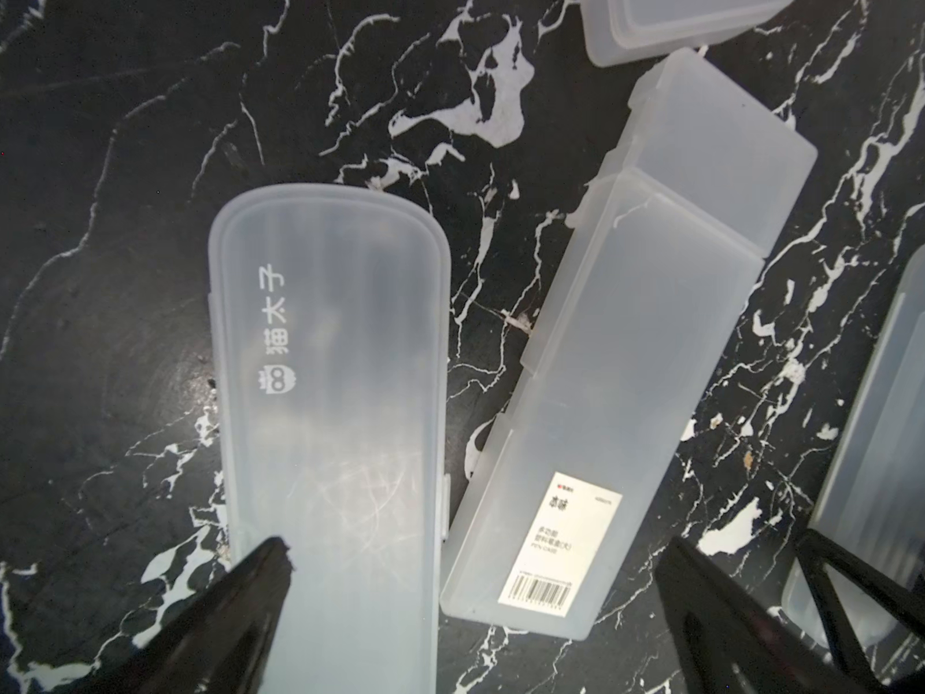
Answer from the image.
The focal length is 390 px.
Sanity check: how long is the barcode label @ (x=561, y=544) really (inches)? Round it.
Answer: 2 inches
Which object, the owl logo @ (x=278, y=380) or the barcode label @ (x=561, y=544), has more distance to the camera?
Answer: the barcode label
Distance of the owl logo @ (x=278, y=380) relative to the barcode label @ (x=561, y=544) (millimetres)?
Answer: 120 millimetres
